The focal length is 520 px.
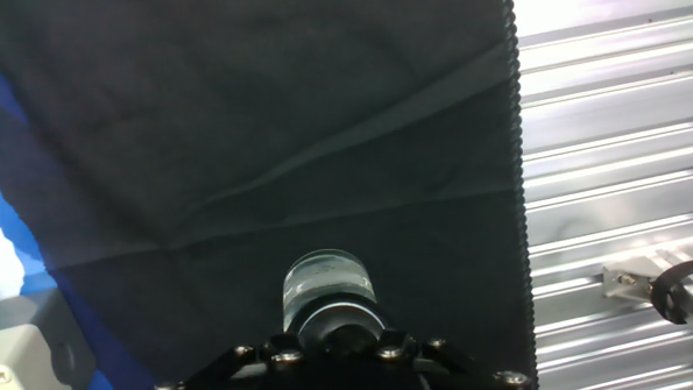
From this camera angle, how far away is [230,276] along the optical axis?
386mm

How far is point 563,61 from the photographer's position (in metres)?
0.356

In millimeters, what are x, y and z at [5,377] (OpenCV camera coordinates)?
(-193, 103, 299)

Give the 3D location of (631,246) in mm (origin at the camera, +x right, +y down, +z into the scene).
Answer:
(230, 41, 425)

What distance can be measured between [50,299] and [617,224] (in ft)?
1.379

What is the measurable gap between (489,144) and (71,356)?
324 mm

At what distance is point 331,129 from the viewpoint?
35.2cm

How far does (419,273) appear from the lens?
0.406 meters

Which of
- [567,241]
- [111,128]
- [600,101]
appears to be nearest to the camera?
[111,128]

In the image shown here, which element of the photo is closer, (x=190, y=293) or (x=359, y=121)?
(x=359, y=121)

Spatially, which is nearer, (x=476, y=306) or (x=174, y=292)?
(x=174, y=292)

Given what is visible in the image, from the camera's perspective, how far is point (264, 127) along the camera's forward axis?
34.6 cm

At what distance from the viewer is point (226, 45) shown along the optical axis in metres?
0.323

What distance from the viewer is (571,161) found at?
1.271ft

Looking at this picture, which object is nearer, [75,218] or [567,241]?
[75,218]

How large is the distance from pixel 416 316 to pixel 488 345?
0.074 m

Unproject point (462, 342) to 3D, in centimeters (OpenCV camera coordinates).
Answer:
(9.7, 12.3, 43.9)

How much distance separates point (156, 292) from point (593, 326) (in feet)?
1.178

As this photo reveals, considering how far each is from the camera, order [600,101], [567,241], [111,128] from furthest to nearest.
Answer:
[567,241] → [600,101] → [111,128]

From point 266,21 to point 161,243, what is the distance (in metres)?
0.168

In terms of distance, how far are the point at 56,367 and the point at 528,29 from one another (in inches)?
14.81

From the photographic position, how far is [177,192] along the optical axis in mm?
355

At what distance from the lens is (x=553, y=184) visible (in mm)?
393
